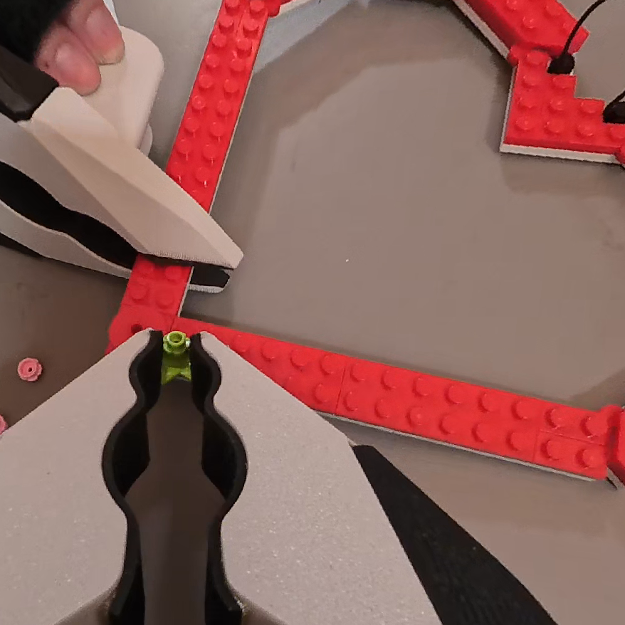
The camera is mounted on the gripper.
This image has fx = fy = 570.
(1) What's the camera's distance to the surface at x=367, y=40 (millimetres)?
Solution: 223 mm or so.
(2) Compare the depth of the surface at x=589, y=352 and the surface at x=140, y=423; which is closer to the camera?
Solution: The surface at x=140, y=423 is closest.
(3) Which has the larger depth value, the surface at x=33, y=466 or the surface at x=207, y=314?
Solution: It would be the surface at x=207, y=314.
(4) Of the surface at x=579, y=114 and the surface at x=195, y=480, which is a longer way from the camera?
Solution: The surface at x=579, y=114 is the farther one.
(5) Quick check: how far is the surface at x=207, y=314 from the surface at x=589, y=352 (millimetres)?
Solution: roughly 106 mm
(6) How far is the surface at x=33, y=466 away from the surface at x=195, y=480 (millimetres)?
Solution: It comes to 82 mm.
